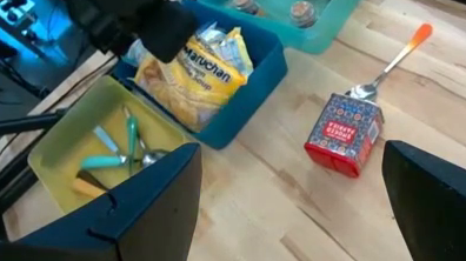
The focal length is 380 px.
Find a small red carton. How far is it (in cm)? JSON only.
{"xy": [348, 127], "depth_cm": 44.6}
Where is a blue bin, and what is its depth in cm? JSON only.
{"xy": [231, 119], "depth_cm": 53.1}
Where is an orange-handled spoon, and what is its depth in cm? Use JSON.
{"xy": [364, 92], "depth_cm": 50.3}
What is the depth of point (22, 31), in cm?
255.1
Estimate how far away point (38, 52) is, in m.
2.41
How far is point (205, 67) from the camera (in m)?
0.52
